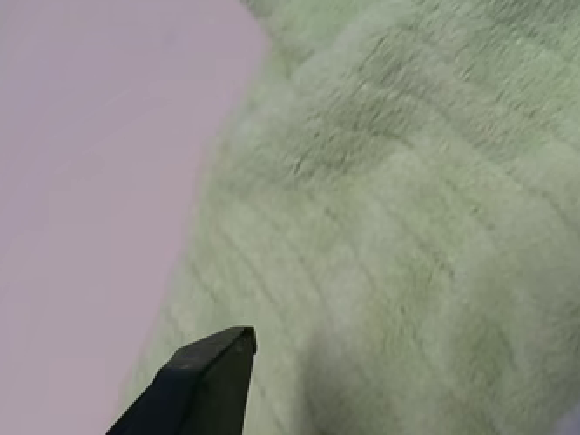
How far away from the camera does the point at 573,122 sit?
0.127m

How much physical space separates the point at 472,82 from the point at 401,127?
1.8 cm

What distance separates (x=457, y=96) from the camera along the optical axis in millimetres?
142

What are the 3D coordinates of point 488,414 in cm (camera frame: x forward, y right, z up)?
(12.0, 3.7, -3.6)

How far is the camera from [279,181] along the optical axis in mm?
167

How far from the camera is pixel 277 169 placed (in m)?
0.167

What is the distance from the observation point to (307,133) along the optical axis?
0.160 m

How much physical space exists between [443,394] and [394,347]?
0.015 m

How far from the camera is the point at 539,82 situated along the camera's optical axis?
5.26 inches

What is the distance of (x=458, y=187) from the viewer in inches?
5.50

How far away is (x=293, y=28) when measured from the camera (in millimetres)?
169

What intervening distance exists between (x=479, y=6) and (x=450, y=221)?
0.044 meters

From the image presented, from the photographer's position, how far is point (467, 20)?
0.457 feet

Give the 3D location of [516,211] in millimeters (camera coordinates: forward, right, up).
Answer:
(129, 44, 1)

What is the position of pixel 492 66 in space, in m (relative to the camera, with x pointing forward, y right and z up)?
(0.138, 0.041, 0.030)

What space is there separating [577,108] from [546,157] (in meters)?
0.011
